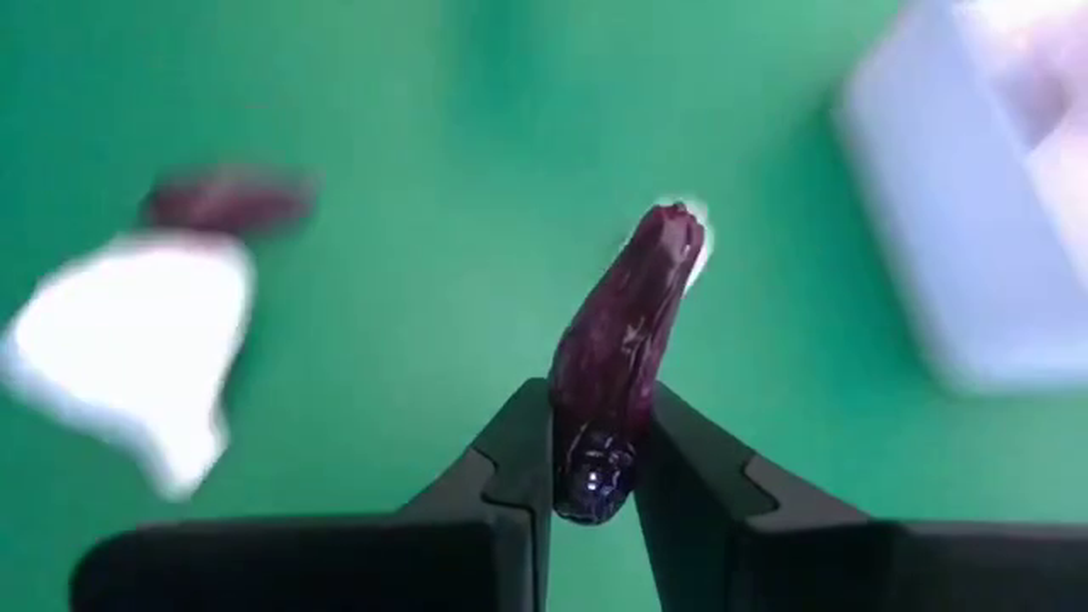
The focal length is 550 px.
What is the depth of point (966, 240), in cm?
23.0
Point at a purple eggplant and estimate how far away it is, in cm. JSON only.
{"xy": [606, 362], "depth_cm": 9.0}
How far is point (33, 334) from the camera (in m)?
0.159
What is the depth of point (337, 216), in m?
0.225
